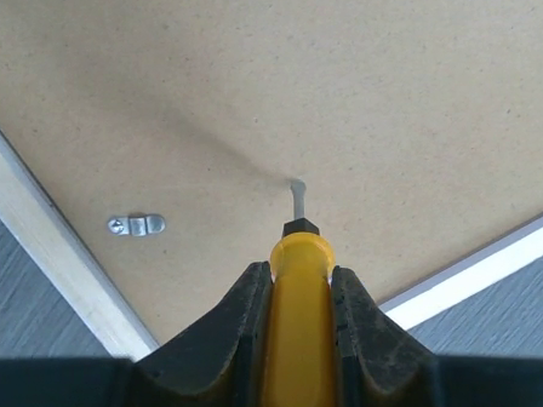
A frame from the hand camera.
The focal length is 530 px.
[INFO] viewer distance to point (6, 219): 20.4 centimeters
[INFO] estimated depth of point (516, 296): 27.0 centimeters
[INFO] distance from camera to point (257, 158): 21.8 centimeters
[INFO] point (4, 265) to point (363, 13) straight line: 18.2 centimeters
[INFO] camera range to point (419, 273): 24.6 centimeters
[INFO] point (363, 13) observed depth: 20.4 centimeters
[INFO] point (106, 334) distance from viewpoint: 22.6 centimeters
